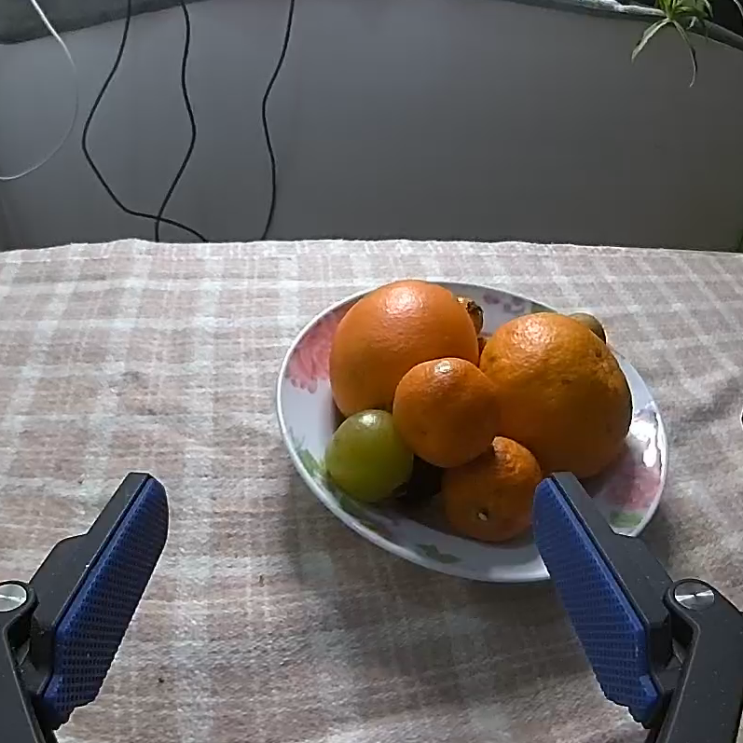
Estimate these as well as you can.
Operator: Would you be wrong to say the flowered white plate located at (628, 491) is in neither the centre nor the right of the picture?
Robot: Yes
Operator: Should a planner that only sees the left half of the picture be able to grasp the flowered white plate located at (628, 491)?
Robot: No
